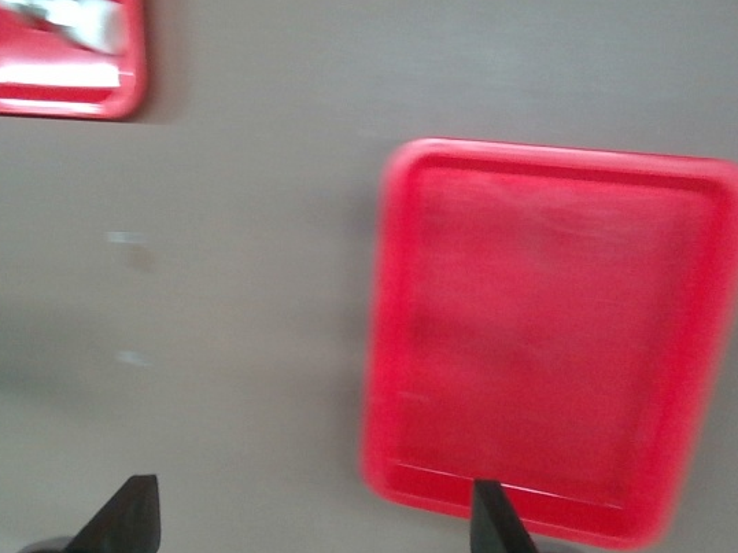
Input: I need to know: is the surface at column 165, row 490 over 50 cm from the camera?
[1] Yes
[2] No
Output: [1]
Input: Need depth of the tray at pixel column 558, row 336 from the camera.
[1] 88.6 cm
[2] 338.8 cm
[3] 45.3 cm
[4] 173.3 cm
Output: [3]
Input: Estimate the distance from the camera to the surface at column 542, row 365.
[1] 29.9 cm
[2] 46.2 cm
Output: [2]
Input: quick check: the surface at column 663, row 124 or the surface at column 443, row 402 closer to cam?
[1] the surface at column 443, row 402
[2] the surface at column 663, row 124
Output: [2]
Input: does the surface at column 543, row 217 sit further than 19 cm away from the lens
[1] No
[2] Yes
Output: [2]
Input: Report the depth value at the surface at column 336, row 187.
[1] 89.8 cm
[2] 333.3 cm
[3] 173.0 cm
[4] 46.6 cm
Output: [4]
Input: Tell me how far it is between the surface at column 438, row 456 and the tray at pixel column 558, row 336.
[1] 2.2 cm
[2] 4.3 cm
[3] 16.3 cm
[4] 8.3 cm
Output: [3]
